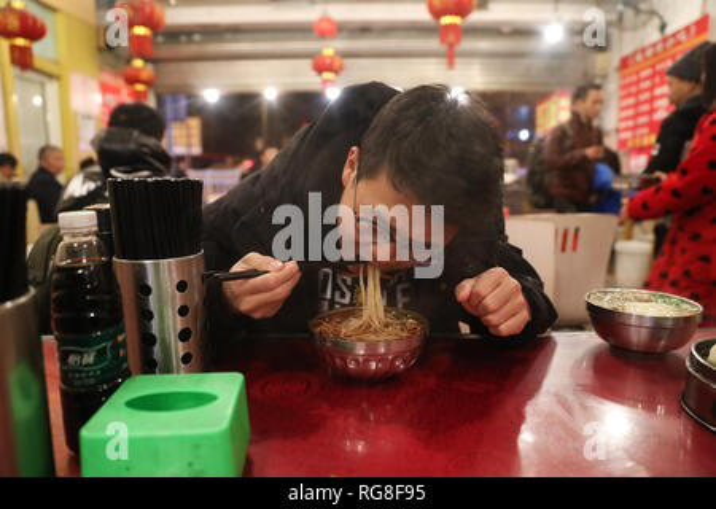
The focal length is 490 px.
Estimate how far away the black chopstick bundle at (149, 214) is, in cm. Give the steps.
Endpoints: (111, 218), (202, 218)
Actual span: about 15.7 cm
Span in the image = 202 - 111 = 91 px
Depth = focal length * actual span / span in the image = 490 * 15.7 / 91 = 84.5 cm
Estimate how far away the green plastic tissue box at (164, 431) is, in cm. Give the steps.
Endpoints: (80, 429), (250, 429)
Actual span: about 21.3 cm
Span in the image = 250 - 80 = 170 px
Depth = focal length * actual span / span in the image = 490 * 21.3 / 170 = 61.4 cm
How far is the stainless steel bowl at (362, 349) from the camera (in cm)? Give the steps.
Endpoints: (312, 337), (426, 337)
Actual span: about 22.1 cm
Span in the image = 426 - 312 = 114 px
Depth = focal length * actual span / span in the image = 490 * 22.1 / 114 = 95.0 cm
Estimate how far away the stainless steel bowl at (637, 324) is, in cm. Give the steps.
Endpoints: (585, 304), (701, 321)
Actual span: about 26.9 cm
Span in the image = sqrt((701 - 585)^2 + (321 - 304)^2) = 117 px
Depth = focal length * actual span / span in the image = 490 * 26.9 / 117 = 112.7 cm
